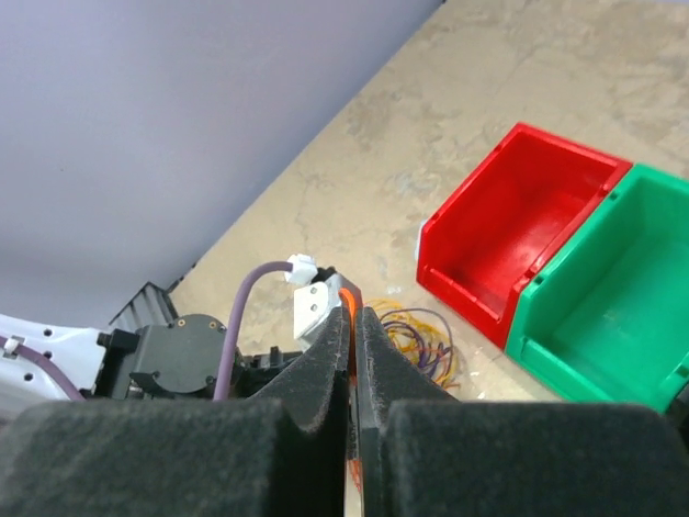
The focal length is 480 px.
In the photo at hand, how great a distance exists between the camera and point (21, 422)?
0.112 feet

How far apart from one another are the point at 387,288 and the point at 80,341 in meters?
0.307

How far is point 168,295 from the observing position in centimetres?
77.1

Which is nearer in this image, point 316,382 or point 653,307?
point 316,382

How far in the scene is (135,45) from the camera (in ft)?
2.043

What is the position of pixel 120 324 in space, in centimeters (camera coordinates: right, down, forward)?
(-36.7, 10.8, 78.5)

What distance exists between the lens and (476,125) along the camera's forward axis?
0.591 m

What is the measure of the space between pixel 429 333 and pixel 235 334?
0.228 m

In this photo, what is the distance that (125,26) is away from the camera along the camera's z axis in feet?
1.992

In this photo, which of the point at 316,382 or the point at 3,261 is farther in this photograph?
the point at 3,261

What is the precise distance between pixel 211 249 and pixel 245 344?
0.213m

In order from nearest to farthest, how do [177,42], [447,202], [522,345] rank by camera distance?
[522,345]
[447,202]
[177,42]

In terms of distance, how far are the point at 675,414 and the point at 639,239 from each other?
0.592 ft

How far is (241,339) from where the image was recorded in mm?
626

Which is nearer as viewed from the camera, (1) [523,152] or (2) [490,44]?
(1) [523,152]

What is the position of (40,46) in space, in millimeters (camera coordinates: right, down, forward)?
(-360, -250, 572)

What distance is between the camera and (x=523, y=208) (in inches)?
19.44

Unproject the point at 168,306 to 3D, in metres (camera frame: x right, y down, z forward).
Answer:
(-0.281, 0.077, 0.766)

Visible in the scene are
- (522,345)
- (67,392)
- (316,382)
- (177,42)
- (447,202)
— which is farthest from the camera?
(177,42)

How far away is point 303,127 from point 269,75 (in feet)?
0.346

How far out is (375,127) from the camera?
2.282 ft

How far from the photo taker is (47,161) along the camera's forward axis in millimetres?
636

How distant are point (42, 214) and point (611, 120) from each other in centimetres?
72.4
